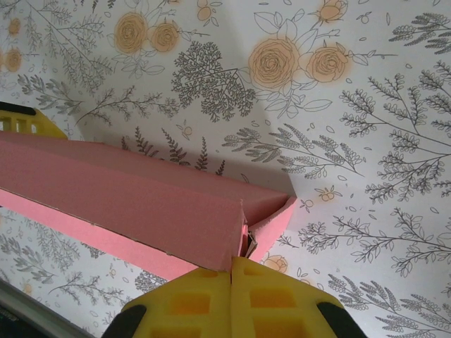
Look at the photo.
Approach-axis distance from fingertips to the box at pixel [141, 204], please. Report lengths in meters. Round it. 0.02 meters
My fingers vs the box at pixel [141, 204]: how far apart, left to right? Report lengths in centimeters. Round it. left 3 centimeters
